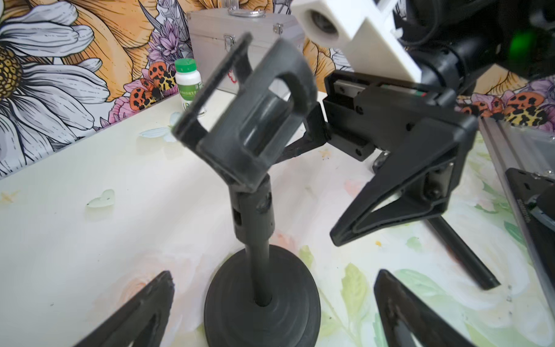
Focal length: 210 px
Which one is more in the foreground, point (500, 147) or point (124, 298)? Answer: point (124, 298)
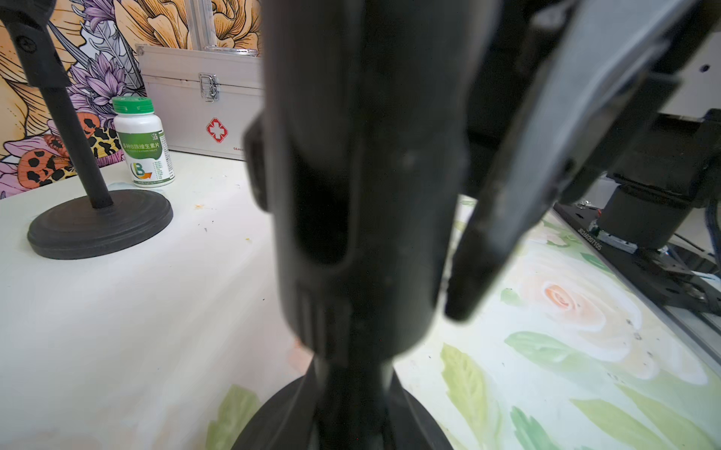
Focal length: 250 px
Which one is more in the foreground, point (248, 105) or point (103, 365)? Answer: point (103, 365)
